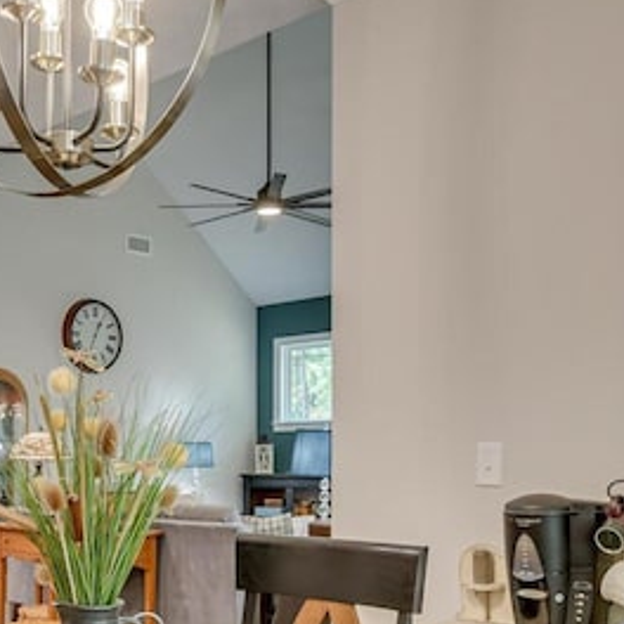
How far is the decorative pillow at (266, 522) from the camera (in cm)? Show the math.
Edges: (240, 524), (293, 524)
True span ~ 33.6 cm
Span in pixels = 293 - 240 = 53 px
Focal length ~ 980 px
Depth = focal length * true span / span in pixels = 980 * 33.6 / 53 = 621.3 cm
